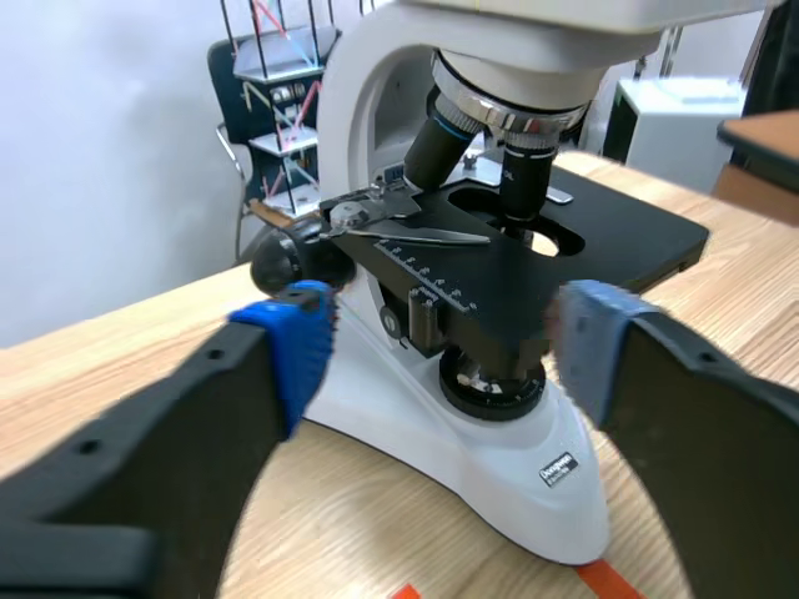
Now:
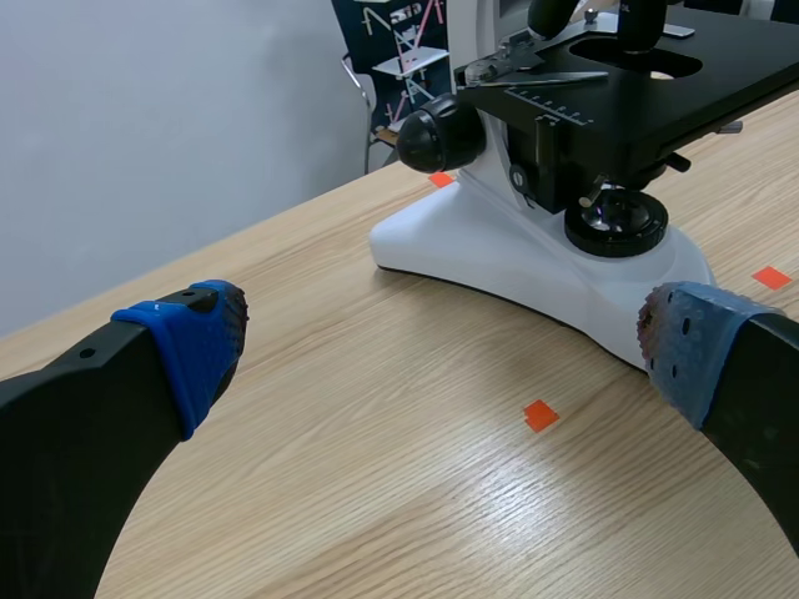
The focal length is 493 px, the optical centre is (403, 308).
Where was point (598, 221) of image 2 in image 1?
[475, 377]
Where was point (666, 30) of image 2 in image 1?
[547, 195]
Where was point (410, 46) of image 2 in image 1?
[289, 125]
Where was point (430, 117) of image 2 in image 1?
[291, 243]
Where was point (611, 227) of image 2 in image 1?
[488, 386]
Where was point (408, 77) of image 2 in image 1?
[287, 156]
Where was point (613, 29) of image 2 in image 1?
[494, 181]
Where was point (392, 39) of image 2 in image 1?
[272, 115]
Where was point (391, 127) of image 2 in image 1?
[266, 202]
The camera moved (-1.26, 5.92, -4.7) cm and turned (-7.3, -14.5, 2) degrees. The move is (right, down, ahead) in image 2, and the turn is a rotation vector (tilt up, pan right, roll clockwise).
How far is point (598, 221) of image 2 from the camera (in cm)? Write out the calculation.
Same point in image 1: (475, 377)
Lens distortion: small
Without the rotation = (475, 377) rotated by (7.3, 14.5, -2) degrees = (611, 311)
Disparity in y = 311 - 221 = 90 px
Pixels from centre = 311 - 308 = 3 px
Depth = (focal length * move down - pixels from centre * move ahead) / disparity = (493 * 5.92 - 3 * (-4.7)) / 90 = (2918.56 - (-14.1)) / 90 = 2932.66 / 90 = 32.6 cm
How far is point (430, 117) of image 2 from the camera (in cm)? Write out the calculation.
Same point in image 1: (291, 243)
Lens distortion: small
Without the rotation = (291, 243) rotated by (7.3, 14.5, -2) degrees = (413, 182)
Disparity in y = 182 - 117 = 65 px
Pixels from centre = 182 - 308 = -126 px
Depth = (focal length * move down - pixels from centre * move ahead) / disparity = (493 * 5.92 - (-126) * (-4.7)) / 65 = (2918.56 - 592.2) / 65 = 2326.36 / 65 = 35.8 cm
